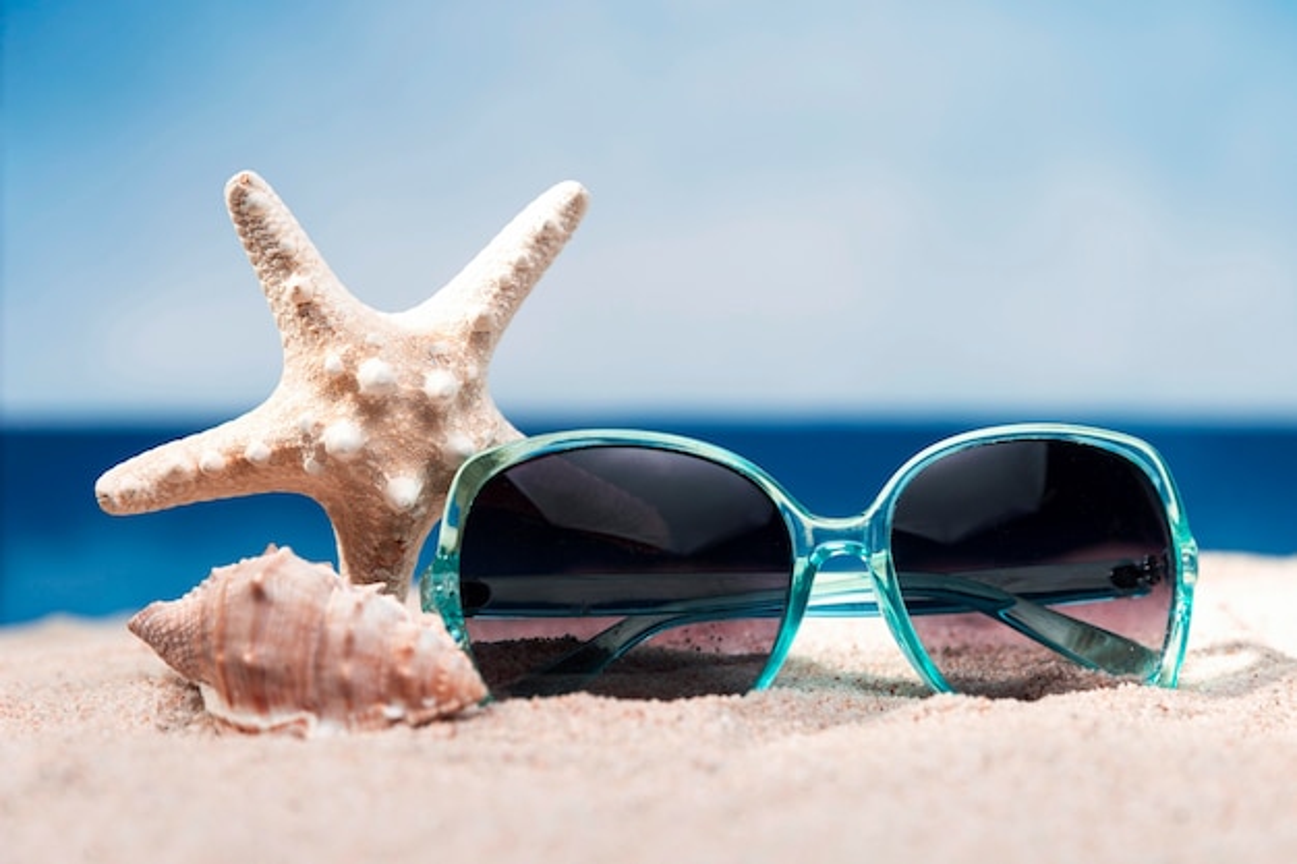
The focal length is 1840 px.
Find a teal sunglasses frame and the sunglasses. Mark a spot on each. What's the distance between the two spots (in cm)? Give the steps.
Teal sunglasses frame: at (862, 548), depth ≈ 35.5 cm
Sunglasses: at (763, 562), depth ≈ 35.2 cm
Difference in the image plane ≈ 2.0 cm
Depth difference = 35.5 - 35.2 = 0.3 cm
Total distance = √(difference in the image plane² + depth difference²) = √(2.0² + 0.3²) = 2.0 cm
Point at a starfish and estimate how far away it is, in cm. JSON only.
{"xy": [357, 388], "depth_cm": 35.7}
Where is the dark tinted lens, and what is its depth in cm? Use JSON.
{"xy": [622, 574], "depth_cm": 34.8}
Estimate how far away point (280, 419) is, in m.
0.361
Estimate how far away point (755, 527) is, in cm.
35.1
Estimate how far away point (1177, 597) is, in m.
0.361
